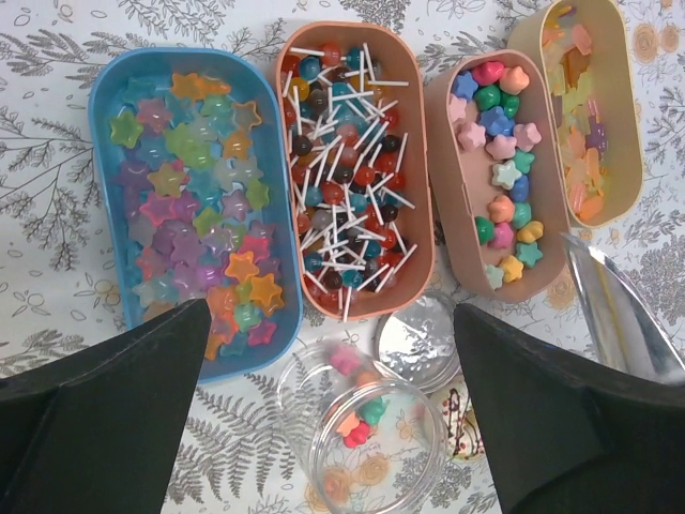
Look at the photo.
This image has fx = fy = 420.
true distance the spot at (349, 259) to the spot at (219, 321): 9.8 cm
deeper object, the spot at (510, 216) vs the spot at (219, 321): the spot at (510, 216)
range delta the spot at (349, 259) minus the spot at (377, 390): 5.9 cm
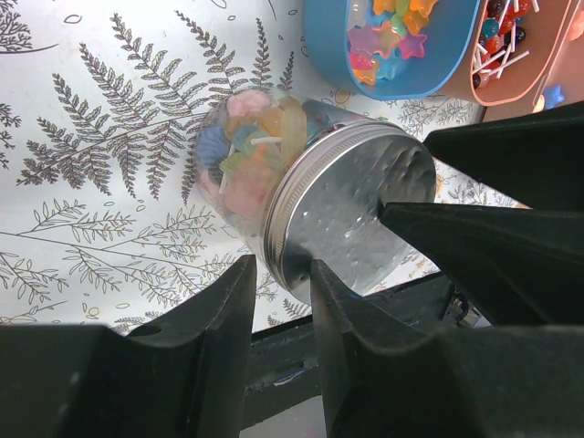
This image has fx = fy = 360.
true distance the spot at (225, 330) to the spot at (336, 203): 7.4 cm
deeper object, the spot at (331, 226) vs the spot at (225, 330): the spot at (331, 226)
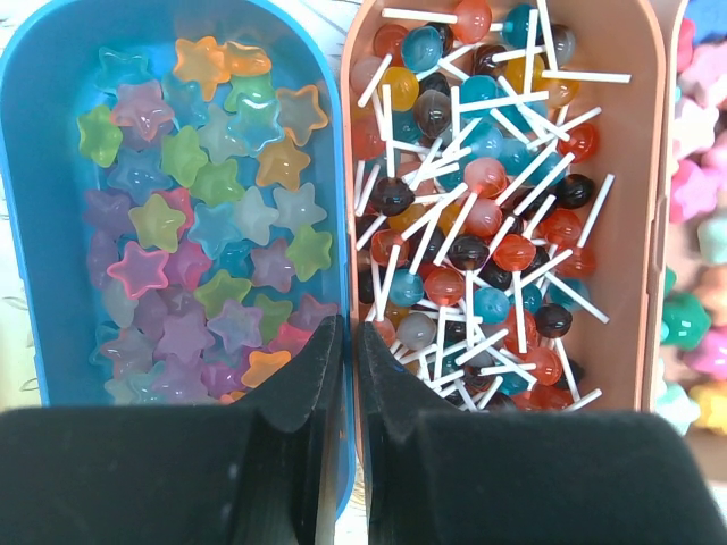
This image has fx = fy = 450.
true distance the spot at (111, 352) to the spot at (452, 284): 12.9 cm
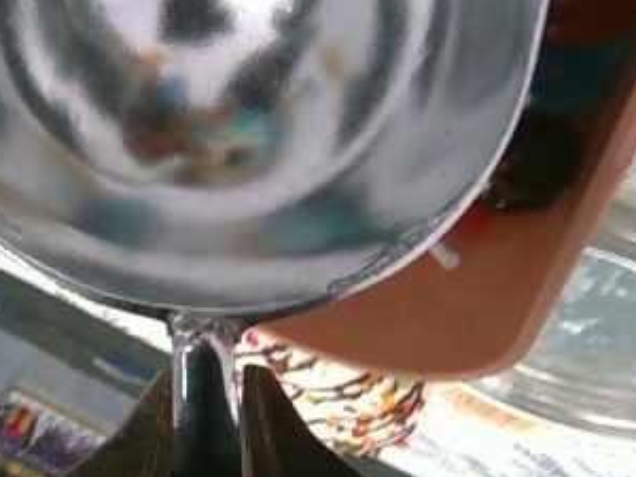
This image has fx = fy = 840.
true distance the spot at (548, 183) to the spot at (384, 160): 3.6 cm
